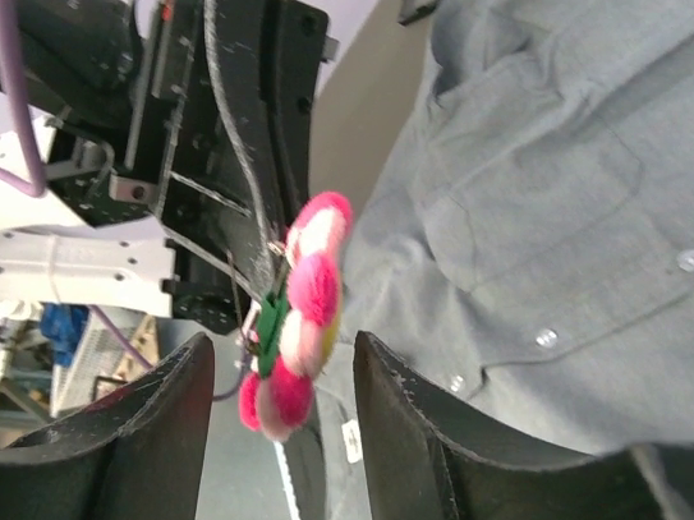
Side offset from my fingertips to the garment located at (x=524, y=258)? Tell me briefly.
That's 15.7 centimeters right.
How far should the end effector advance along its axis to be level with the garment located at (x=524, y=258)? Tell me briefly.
14.1 centimeters.
